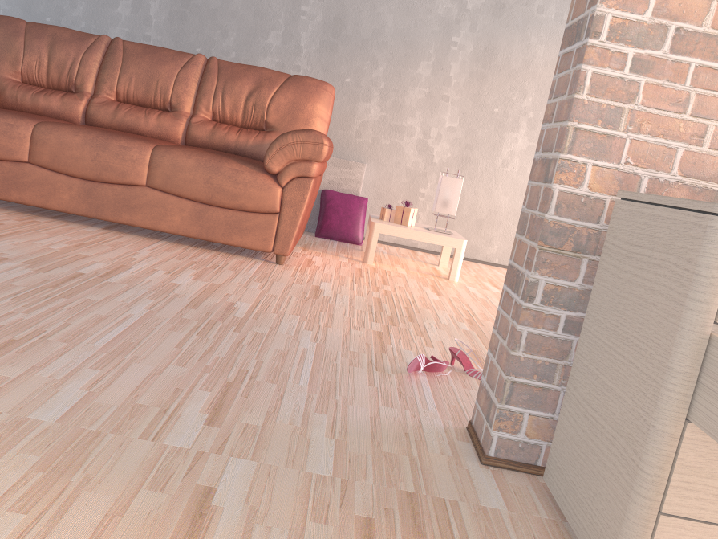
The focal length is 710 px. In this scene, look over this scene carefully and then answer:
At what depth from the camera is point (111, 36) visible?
4.88 metres

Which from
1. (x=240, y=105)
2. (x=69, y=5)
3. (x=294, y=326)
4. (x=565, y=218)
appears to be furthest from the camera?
(x=69, y=5)

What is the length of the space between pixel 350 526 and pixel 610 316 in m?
0.58

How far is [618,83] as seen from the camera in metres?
1.39

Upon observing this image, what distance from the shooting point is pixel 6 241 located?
2697 mm

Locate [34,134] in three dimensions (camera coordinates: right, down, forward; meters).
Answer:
(-1.51, -0.63, 3.27)

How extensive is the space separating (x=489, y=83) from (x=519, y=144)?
0.47 metres

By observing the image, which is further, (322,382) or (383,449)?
(322,382)

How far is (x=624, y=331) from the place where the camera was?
1204 millimetres

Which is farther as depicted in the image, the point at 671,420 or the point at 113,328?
the point at 113,328

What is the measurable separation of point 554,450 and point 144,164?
97.7 inches

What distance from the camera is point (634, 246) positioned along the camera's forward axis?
123 cm

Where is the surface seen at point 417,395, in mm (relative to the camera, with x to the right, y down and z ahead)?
(154, 331, 1872)

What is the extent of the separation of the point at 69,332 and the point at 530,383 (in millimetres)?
1139

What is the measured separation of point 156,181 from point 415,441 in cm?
219

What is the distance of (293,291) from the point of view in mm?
2861

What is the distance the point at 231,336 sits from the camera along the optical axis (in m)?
2.06

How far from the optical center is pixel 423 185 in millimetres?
5049

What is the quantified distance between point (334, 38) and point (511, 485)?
403cm

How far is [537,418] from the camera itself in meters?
1.49

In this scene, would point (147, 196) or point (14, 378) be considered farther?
point (147, 196)

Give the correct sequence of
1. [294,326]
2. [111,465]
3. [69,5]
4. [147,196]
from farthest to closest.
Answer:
1. [69,5]
2. [147,196]
3. [294,326]
4. [111,465]

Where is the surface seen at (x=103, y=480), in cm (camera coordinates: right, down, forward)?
(-41, 34, 112)
